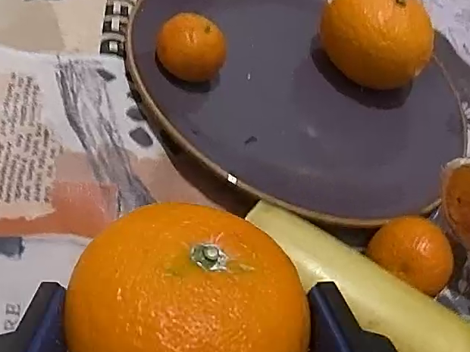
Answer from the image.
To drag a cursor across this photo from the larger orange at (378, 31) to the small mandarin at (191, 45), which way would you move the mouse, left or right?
left
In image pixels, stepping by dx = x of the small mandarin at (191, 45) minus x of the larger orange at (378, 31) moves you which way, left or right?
left
